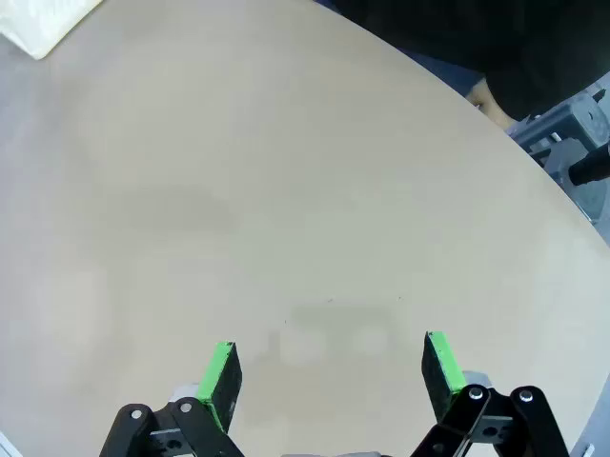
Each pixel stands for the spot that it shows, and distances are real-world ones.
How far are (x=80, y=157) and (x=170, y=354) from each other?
17.8 cm

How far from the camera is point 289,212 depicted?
0.258 m

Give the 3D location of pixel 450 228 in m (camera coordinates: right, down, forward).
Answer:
(0.121, -0.009, 0.256)

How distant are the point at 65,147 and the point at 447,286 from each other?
339 mm

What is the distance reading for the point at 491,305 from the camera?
0.812 ft

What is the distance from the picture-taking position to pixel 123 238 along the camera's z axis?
9.61 inches

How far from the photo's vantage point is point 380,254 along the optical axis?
254 millimetres

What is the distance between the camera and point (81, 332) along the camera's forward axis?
0.777 ft

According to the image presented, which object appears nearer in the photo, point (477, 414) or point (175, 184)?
point (477, 414)

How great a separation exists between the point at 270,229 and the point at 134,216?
10.5 centimetres

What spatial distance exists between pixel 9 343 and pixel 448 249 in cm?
39.9

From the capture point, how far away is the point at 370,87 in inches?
10.68

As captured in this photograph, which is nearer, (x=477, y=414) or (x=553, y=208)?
(x=477, y=414)

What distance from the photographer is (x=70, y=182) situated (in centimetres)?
24.5

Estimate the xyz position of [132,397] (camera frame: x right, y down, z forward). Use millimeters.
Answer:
(-126, 122, 229)

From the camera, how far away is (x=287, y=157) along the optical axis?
0.860 ft

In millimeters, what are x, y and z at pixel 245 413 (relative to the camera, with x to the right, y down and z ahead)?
(-38, 130, 237)

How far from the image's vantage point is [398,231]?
256 millimetres

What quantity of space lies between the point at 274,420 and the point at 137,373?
4.35 inches

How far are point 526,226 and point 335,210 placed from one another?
6.63 inches
